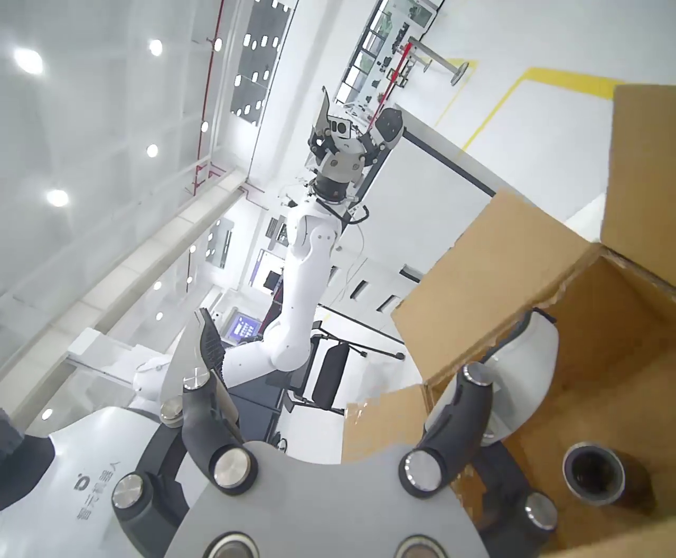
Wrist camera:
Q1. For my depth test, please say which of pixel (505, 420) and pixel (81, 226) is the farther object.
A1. pixel (81, 226)

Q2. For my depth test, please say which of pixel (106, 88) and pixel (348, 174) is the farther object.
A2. pixel (106, 88)

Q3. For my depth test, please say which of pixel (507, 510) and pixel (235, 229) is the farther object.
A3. pixel (235, 229)

